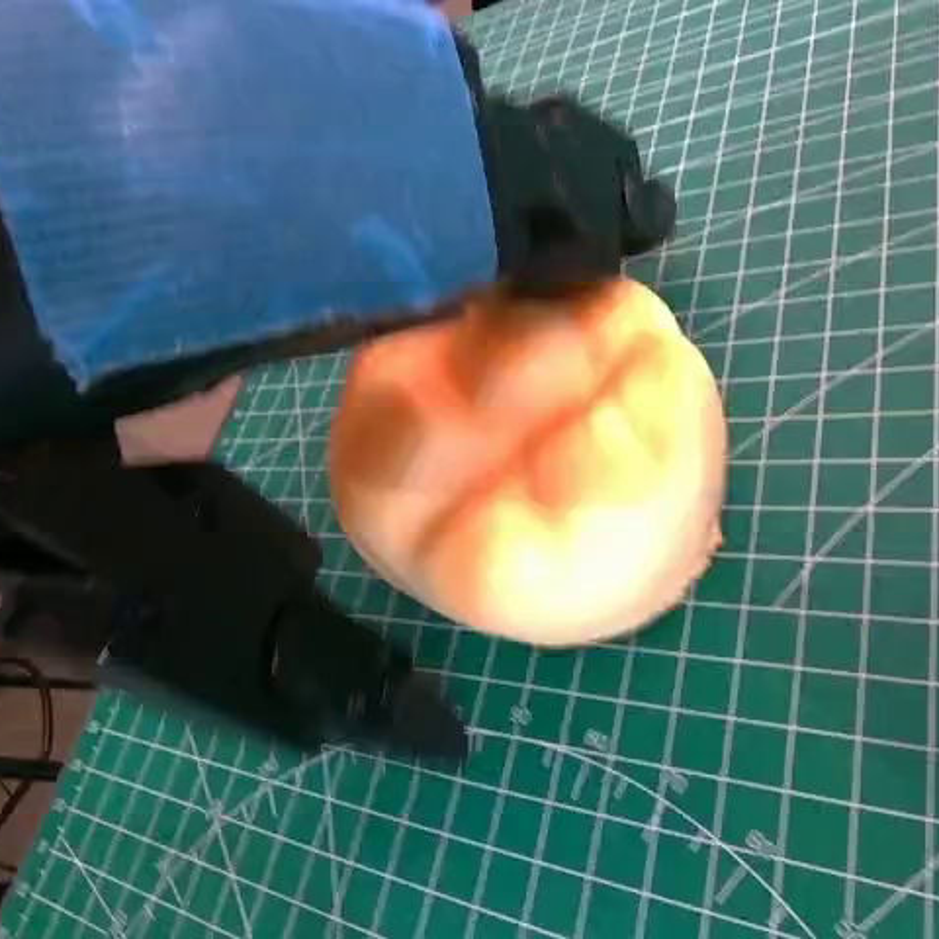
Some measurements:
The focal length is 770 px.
Question: What width must the gripper clear to close on the round golden bread roll? Use millimetres.
Answer: 71 mm

